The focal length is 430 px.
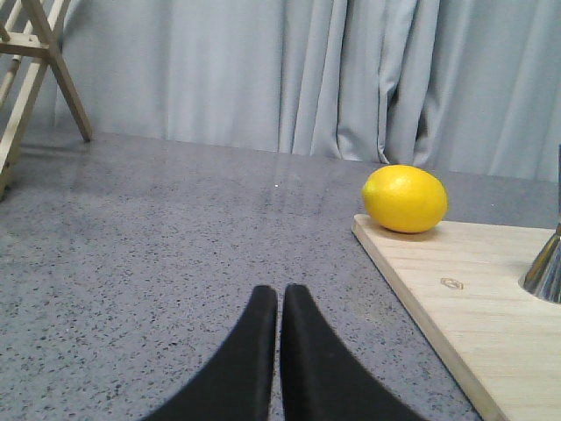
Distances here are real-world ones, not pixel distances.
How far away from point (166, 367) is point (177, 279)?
9.4cm

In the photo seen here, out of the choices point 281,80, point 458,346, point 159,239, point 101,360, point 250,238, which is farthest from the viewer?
point 281,80

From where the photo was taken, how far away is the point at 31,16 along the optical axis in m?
0.438

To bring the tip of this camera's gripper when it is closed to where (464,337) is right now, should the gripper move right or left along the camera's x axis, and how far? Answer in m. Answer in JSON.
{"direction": "right", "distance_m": 0.115}

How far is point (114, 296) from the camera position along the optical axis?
0.969 feet

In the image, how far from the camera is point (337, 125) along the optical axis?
780 millimetres

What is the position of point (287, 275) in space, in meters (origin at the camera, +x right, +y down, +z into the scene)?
(0.005, 0.068, 0.353)

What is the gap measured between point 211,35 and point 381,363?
60.2cm

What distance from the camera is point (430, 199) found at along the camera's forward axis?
39.3 cm

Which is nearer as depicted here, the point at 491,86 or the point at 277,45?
the point at 277,45

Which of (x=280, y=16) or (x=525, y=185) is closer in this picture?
(x=280, y=16)

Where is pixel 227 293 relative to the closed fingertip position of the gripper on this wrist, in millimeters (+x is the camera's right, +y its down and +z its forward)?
(-39, 40, 200)

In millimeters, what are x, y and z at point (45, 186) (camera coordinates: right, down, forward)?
(-253, -7, 469)

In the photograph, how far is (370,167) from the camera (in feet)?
2.456

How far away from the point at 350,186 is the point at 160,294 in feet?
1.234

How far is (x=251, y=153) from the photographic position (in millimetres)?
729

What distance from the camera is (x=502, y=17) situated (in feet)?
2.433

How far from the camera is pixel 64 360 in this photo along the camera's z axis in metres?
0.235

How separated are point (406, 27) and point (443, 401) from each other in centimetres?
60.7

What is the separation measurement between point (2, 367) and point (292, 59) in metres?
0.626

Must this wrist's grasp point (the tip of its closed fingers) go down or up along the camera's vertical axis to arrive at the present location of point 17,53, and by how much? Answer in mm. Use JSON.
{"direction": "up", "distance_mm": 184}

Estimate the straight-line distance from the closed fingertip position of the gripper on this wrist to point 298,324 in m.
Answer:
0.025

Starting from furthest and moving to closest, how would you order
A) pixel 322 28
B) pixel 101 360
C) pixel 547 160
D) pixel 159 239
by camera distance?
pixel 547 160 → pixel 322 28 → pixel 159 239 → pixel 101 360

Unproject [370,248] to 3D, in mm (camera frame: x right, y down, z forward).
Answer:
(83, 52, 399)

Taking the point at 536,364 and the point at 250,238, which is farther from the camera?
the point at 250,238

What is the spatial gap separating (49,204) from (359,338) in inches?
12.67

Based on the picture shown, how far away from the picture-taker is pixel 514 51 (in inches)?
29.90
